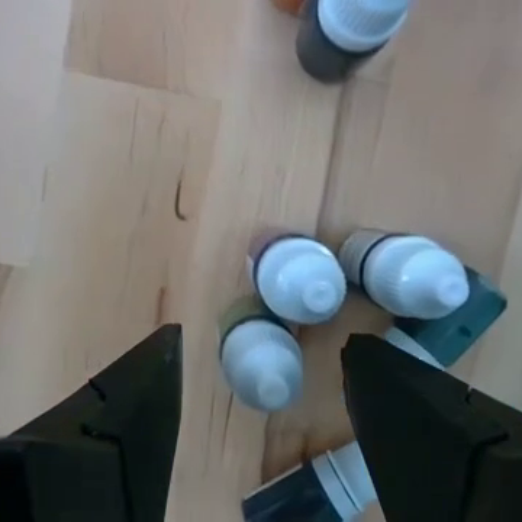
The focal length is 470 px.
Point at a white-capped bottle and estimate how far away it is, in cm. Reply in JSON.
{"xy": [406, 273], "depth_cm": 9.3}
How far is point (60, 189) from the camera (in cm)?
12.8
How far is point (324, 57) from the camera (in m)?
0.11
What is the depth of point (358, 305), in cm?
13.4
